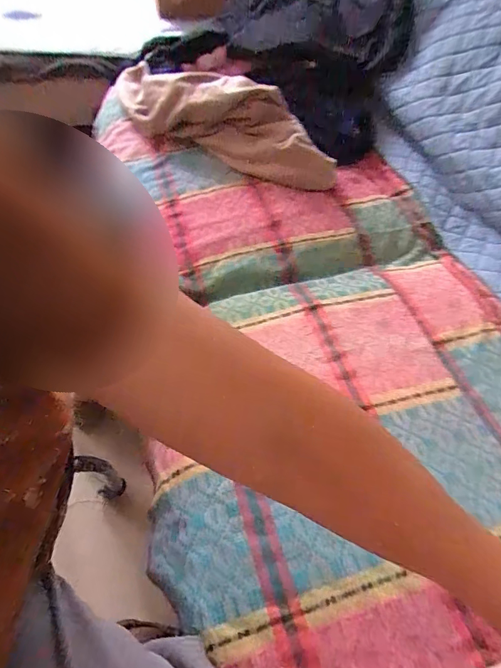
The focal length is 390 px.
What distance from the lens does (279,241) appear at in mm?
650

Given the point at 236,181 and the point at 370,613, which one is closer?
the point at 370,613

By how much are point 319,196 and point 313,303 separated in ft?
0.895

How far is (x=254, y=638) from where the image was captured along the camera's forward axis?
1.168ft

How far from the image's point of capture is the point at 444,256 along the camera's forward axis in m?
0.677

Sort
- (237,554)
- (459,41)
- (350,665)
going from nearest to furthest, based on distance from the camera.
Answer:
(350,665) < (237,554) < (459,41)

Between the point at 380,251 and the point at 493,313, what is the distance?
0.202 meters

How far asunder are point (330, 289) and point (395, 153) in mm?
412

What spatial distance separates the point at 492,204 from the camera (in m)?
0.655

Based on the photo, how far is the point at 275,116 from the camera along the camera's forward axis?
2.386ft

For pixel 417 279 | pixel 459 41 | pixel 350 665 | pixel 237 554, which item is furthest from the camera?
pixel 459 41

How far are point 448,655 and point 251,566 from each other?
18.6 cm

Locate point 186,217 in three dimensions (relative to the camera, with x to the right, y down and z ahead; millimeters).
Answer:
(-114, -208, 693)

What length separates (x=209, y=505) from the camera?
0.426m

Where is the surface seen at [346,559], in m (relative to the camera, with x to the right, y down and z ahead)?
(0.094, 0.221, 0.387)

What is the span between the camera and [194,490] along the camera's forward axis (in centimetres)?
43.9

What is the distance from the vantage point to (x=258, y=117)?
0.726 metres

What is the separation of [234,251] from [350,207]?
0.247 m

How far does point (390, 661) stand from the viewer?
0.345m

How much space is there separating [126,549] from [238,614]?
0.436 meters

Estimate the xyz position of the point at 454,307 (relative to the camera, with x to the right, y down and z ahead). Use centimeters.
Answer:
(30.5, -4.0, 58.6)

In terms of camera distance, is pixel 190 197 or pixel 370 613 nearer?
pixel 370 613

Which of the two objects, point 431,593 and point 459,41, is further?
point 459,41
